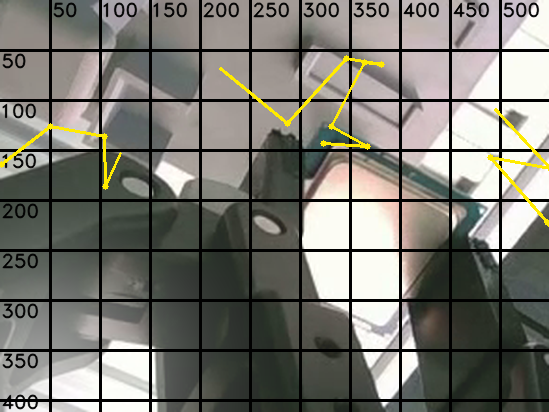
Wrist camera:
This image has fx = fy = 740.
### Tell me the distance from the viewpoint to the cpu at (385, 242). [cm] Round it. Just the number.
15

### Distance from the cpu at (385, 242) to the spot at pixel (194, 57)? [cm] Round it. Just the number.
21

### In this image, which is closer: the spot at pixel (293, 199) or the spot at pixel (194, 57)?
spot at pixel (293, 199)

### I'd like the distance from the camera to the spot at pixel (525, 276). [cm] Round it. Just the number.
137

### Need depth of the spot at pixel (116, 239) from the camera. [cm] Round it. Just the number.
10

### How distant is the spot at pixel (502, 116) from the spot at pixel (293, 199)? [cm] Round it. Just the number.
25

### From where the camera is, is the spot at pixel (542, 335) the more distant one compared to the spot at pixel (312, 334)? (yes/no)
Yes.

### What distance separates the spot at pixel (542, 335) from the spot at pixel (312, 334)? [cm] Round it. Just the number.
132

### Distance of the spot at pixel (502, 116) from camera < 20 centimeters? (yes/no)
No.

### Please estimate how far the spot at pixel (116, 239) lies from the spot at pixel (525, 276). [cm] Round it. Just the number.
137

